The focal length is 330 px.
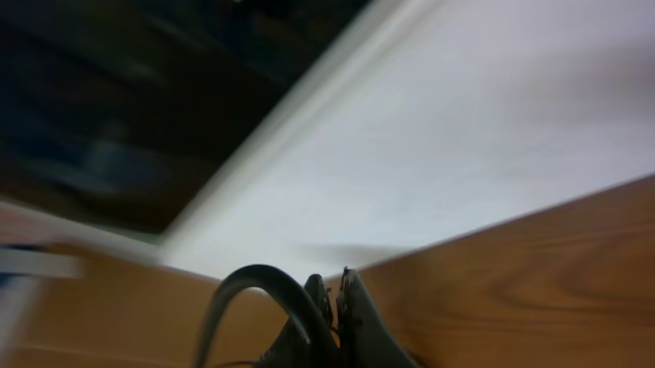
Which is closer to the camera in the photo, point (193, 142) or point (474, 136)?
point (474, 136)

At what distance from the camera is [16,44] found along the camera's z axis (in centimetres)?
81.3

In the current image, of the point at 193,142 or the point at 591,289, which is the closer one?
the point at 591,289

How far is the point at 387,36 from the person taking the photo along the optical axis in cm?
28.5

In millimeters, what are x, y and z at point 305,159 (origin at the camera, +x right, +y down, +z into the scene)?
(-25, -30, 439)

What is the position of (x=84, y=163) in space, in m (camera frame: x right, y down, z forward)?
(-0.629, -0.051, 0.862)

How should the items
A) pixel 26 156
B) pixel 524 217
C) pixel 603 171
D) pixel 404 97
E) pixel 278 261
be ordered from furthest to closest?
pixel 26 156 > pixel 278 261 > pixel 524 217 > pixel 603 171 > pixel 404 97

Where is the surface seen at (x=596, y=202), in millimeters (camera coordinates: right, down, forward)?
(354, 27, 428)

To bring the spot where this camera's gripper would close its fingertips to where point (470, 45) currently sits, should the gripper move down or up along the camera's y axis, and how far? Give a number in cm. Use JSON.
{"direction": "up", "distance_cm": 15.1}

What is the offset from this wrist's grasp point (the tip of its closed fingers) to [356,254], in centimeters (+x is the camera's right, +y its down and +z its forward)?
(6.7, 11.3, 59.3)

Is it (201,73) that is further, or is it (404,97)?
(201,73)

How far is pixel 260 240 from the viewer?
0.69 metres

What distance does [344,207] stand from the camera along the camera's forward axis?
529 mm

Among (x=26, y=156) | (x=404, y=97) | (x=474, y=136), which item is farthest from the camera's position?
(x=26, y=156)

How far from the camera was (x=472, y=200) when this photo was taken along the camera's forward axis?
0.47m

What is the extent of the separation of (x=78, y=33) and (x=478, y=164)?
99.6 centimetres

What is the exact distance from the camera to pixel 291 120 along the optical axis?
1.311ft

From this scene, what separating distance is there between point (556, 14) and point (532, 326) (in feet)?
1.25

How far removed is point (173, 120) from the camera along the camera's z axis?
37.63 inches

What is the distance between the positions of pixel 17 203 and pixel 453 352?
0.96 meters

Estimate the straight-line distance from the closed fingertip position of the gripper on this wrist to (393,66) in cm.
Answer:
26.1

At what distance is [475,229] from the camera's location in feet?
1.79

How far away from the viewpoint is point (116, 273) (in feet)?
2.72

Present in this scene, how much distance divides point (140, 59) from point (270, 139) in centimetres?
69.2

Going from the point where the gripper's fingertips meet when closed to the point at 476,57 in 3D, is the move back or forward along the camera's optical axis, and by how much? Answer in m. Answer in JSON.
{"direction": "forward", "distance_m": 0.193}

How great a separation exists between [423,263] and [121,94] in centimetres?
88.3

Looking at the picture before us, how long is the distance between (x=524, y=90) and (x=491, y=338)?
35.3cm
